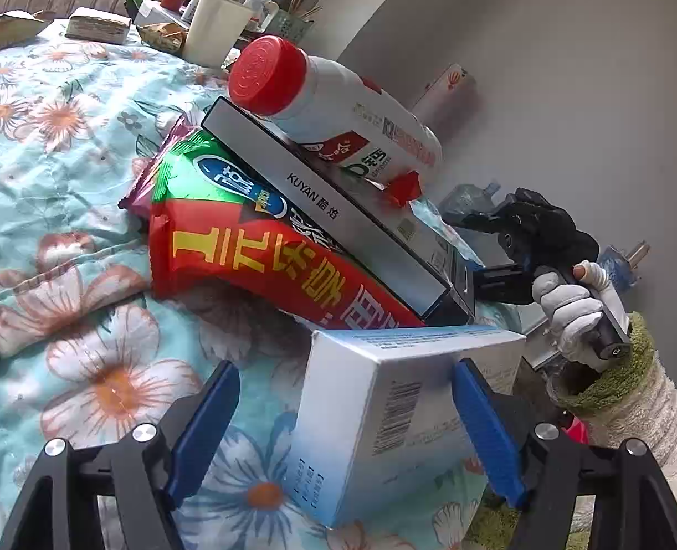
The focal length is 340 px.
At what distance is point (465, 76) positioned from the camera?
1.325 meters

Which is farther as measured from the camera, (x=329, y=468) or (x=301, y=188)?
(x=301, y=188)

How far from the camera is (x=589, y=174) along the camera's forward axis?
4.520ft

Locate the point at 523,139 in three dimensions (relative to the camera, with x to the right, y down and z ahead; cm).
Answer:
(96.0, -71.2, 149.4)

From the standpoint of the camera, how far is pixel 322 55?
48.59 inches

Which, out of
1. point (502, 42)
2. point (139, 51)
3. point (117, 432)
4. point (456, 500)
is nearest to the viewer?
point (117, 432)

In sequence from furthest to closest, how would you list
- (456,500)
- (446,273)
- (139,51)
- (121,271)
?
(139,51) → (446,273) → (456,500) → (121,271)

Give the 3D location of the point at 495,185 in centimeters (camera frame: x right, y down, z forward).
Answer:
(77.4, -44.6, 152.7)

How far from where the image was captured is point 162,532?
0.042m

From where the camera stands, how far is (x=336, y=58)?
3.997 ft

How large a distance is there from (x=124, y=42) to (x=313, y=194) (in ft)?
0.992

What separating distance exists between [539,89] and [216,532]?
1.978 metres

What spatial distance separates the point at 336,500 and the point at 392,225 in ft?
0.480

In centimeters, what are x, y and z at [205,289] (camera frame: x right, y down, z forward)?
(-6.4, 0.7, 15.4)

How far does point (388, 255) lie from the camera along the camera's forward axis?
0.611 ft

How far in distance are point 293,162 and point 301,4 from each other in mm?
1515

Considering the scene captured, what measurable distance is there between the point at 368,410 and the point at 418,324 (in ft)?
0.315

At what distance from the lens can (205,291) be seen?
0.153 metres

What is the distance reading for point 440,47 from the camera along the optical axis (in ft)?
4.932

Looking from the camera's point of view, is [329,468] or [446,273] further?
[446,273]

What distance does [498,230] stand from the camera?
311 millimetres

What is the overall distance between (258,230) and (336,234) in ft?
0.202

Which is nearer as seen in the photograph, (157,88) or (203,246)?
(203,246)
